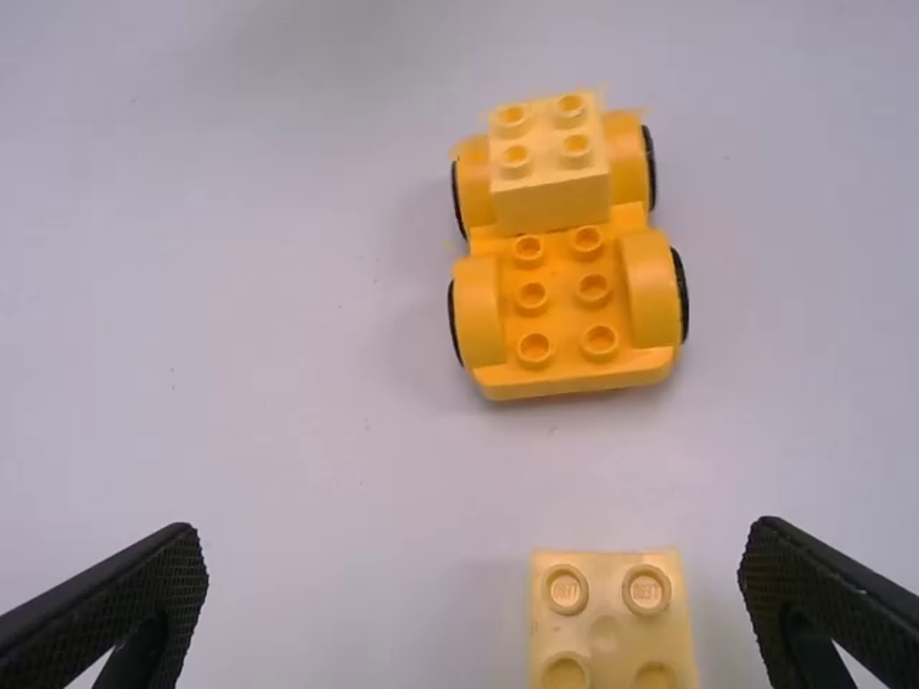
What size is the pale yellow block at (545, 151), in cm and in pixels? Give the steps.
Real size ≈ 3.9 cm
Edge pixels: (537, 100), (558, 227)
Size in the image = √((558 - 537)² + (227 - 100)²) = 129 px
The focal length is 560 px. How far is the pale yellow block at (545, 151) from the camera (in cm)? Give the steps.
Distance from the camera = focal length · real size / size in the image = 560 · 3.9 / 129 = 16.9 cm
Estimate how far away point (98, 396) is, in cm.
20.2
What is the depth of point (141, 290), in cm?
22.4
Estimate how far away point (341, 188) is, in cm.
22.6
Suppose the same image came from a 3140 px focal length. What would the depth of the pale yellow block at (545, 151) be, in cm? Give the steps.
Distance from the camera = focal length · real size / size in the image = 3140 · 3.9 / 129 = 94.9 cm
